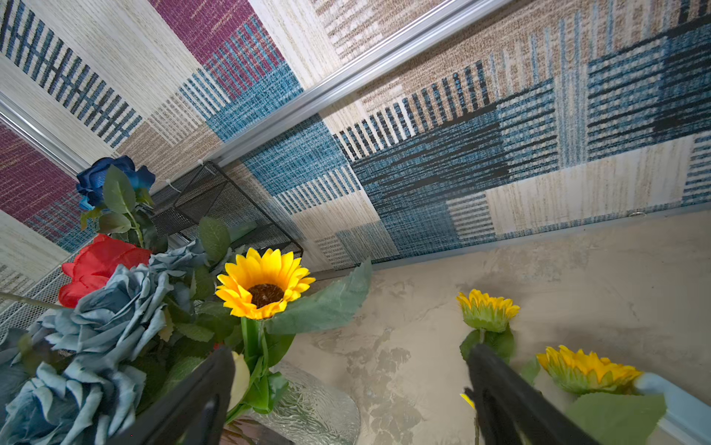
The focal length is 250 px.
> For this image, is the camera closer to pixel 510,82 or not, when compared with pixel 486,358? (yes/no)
no
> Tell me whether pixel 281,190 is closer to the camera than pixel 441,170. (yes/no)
no
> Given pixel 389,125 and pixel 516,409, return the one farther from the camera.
pixel 389,125
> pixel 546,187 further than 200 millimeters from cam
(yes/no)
yes
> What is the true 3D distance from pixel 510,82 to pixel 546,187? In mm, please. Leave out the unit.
186
